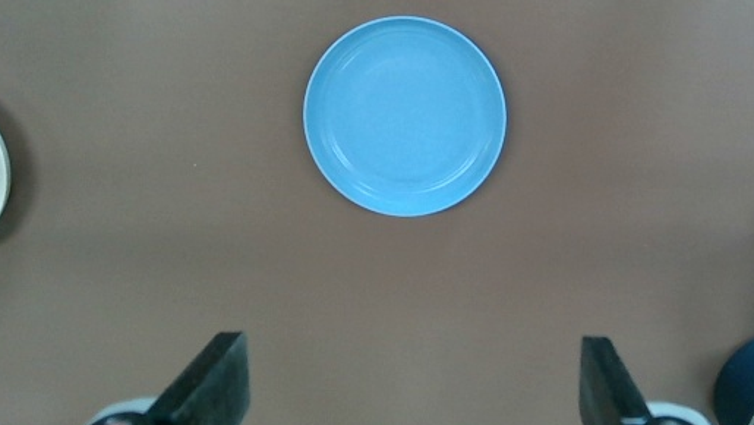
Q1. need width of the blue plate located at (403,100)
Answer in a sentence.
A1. The blue plate located at (403,100) has a width of 20.0 cm.

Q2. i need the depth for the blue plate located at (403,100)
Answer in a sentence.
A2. Measured from the camera, the blue plate located at (403,100) is 56.7 cm away.

